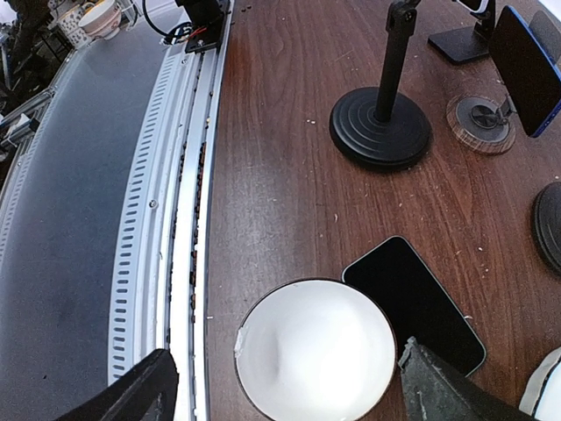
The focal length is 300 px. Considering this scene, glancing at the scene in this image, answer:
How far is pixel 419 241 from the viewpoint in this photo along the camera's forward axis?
261 mm

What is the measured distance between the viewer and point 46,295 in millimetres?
323

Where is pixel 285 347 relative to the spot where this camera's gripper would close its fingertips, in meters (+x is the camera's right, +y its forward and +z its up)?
(-0.001, 0.105, -0.045)

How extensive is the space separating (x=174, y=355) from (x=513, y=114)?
0.49 m

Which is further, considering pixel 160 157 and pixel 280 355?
pixel 160 157

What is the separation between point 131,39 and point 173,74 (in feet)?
0.92

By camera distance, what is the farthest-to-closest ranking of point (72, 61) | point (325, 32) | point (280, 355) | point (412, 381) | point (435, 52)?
point (72, 61)
point (325, 32)
point (435, 52)
point (280, 355)
point (412, 381)

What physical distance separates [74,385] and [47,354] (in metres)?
0.07

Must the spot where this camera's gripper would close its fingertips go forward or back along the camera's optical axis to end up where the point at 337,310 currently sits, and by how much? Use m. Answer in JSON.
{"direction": "forward", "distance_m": 0.104}

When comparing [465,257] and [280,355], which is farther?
[465,257]

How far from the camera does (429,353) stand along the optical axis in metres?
0.08

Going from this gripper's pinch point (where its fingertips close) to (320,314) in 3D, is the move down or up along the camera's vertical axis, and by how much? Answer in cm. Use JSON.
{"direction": "down", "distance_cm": 2.0}

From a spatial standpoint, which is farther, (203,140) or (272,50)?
(272,50)

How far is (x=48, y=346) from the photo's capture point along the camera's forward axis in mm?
289

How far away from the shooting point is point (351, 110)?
316 millimetres

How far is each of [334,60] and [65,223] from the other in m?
0.47

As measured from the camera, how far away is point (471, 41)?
346 millimetres

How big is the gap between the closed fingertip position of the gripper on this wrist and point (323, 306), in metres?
0.11

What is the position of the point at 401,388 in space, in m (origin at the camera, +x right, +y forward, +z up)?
(0.100, 0.211, -0.155)

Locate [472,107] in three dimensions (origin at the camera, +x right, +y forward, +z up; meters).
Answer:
(0.226, 0.297, 0.122)

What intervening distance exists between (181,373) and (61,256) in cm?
25.5

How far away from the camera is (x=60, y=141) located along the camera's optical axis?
0.46 m

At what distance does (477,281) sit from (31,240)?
625 mm

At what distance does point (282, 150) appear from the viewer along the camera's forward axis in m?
0.34

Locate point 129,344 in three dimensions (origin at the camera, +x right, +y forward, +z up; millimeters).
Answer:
(-171, 274, -150)

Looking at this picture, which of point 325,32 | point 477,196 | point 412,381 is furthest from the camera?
point 325,32

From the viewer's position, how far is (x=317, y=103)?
35.5 cm
